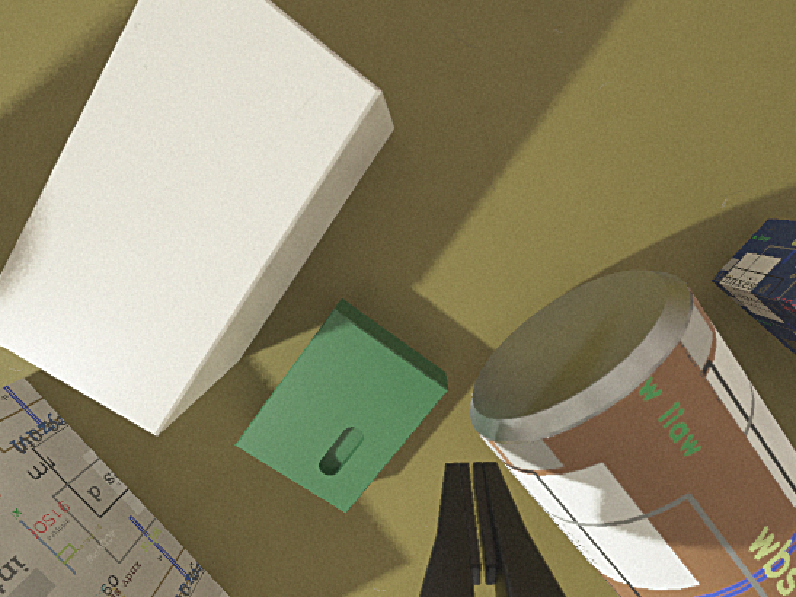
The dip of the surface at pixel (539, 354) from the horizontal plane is 90°.
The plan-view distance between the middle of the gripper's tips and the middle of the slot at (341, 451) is 4.7cm.
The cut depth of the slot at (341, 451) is 0.5cm.
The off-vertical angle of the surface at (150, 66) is 90°.
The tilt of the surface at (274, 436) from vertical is 90°.
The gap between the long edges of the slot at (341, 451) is 0.8cm.
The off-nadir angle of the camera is 12°.
